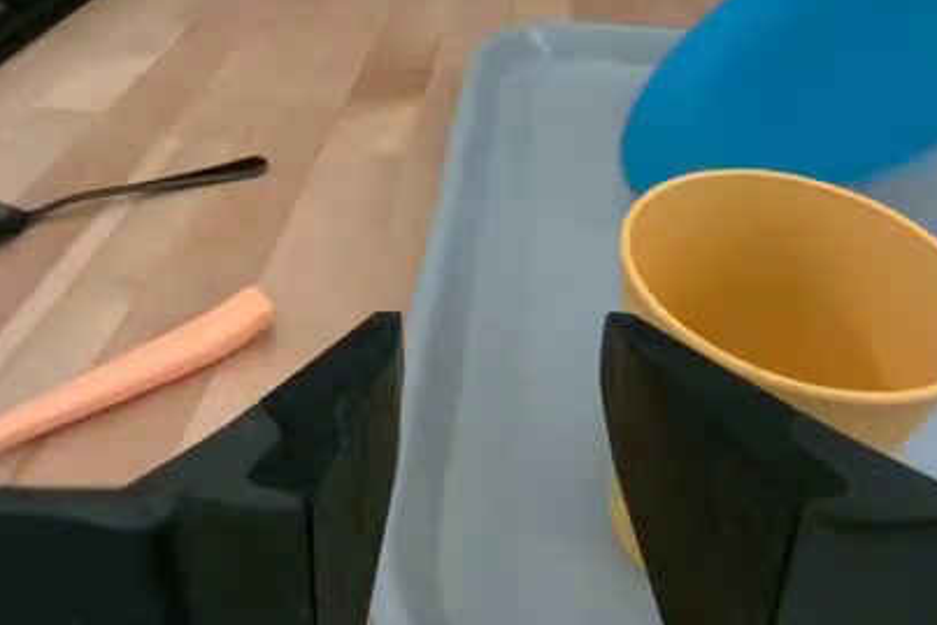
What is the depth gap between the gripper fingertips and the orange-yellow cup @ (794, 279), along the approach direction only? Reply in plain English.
9 cm or so.
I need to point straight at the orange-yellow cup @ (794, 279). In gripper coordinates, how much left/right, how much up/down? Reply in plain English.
Go 9 cm right and 3 cm down.
